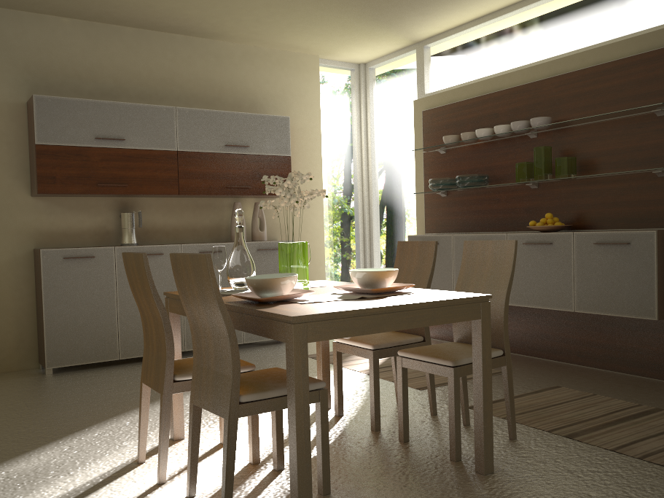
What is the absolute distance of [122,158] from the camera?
5552 mm

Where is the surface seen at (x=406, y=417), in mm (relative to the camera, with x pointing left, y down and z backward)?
(-380, 861, -3290)

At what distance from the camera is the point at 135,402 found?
427 centimetres

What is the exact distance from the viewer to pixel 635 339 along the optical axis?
4.54 meters

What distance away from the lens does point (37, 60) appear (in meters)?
5.51

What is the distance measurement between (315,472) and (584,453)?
1.28 metres

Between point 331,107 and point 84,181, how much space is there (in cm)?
293

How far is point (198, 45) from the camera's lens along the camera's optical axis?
6269mm

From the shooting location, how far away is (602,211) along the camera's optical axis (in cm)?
473

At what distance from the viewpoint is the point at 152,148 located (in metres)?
5.69

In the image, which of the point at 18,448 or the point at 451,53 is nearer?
the point at 18,448

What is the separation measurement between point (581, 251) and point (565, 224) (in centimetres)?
56

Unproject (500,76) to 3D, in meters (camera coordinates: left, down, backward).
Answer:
(-1.45, -1.48, -5.57)

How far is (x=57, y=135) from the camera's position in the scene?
5.27 m

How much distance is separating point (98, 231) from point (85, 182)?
55 centimetres

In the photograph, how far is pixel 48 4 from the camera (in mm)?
5314

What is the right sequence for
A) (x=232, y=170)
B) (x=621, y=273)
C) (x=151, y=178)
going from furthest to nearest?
(x=232, y=170) > (x=151, y=178) > (x=621, y=273)

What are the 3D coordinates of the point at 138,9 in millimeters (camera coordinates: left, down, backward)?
(1614, -2005, -5459)

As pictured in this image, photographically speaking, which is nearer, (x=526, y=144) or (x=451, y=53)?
(x=526, y=144)

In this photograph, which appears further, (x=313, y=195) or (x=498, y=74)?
(x=498, y=74)

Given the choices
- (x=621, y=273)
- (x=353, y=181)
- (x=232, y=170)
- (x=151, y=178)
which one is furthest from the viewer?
(x=353, y=181)

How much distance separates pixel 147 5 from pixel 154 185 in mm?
1486

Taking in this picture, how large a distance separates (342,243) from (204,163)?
2.02 m
